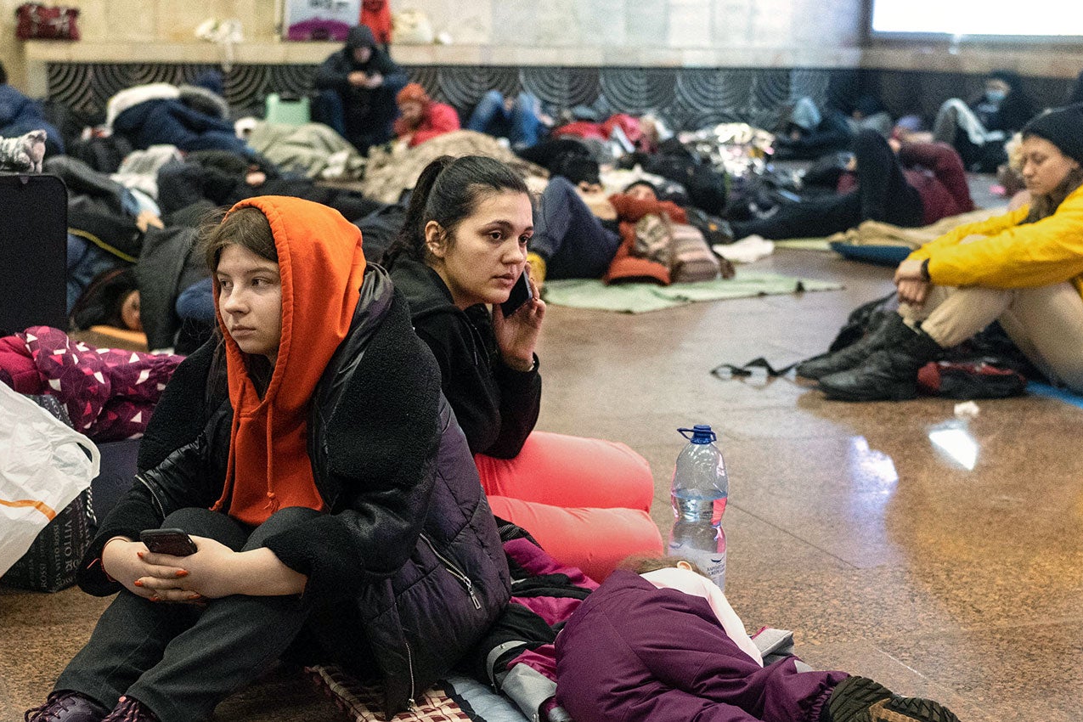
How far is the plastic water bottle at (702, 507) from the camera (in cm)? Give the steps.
Endpoints: (704, 425), (701, 569)
Actual size: about 32.7 cm
Apparent size = sqrt((704 - 701)^2 + (569 - 425)^2) = 144 px
Focal length: about 1530 px
Depth = focal length * actual size / apparent size = 1530 * 32.7 / 144 = 347.4 cm
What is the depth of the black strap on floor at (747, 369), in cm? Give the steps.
Endpoints: (714, 368), (795, 367)
Actual size: about 33.1 cm
Apparent size = sqrt((795 - 714)^2 + (368 - 367)^2) = 81 px
Depth = focal length * actual size / apparent size = 1530 * 33.1 / 81 = 625.2 cm
